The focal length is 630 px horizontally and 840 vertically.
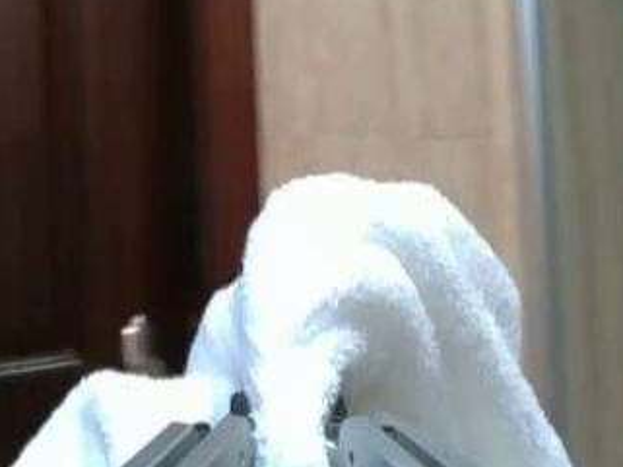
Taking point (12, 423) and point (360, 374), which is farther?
point (12, 423)

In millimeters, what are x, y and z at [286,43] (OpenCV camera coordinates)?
(-35, -192, 841)

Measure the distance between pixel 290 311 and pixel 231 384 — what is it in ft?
0.097

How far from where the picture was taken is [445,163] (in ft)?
3.249

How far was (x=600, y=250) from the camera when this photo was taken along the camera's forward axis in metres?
1.043

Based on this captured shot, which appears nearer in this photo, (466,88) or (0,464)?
(0,464)

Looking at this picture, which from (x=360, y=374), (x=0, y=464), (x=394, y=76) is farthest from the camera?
(x=394, y=76)

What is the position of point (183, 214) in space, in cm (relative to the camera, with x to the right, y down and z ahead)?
(-16.9, -2.0, 82.2)

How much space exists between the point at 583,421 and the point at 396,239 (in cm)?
94.9

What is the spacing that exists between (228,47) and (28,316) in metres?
0.350

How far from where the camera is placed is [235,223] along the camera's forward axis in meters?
0.770

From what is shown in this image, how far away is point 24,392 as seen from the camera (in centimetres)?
74.6

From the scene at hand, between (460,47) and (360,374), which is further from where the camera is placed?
(460,47)

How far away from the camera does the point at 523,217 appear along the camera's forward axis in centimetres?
108.2

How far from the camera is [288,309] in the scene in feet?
0.627

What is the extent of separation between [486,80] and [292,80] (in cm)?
37.0

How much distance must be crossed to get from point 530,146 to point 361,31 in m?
0.348

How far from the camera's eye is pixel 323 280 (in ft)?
0.641

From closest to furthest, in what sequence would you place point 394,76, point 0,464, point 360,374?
point 360,374, point 0,464, point 394,76

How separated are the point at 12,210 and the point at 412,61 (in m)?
0.586

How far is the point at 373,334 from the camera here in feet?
0.660

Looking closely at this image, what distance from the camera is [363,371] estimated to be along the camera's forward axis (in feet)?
0.656

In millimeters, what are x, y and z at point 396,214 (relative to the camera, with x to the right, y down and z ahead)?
(28, -5, 214)
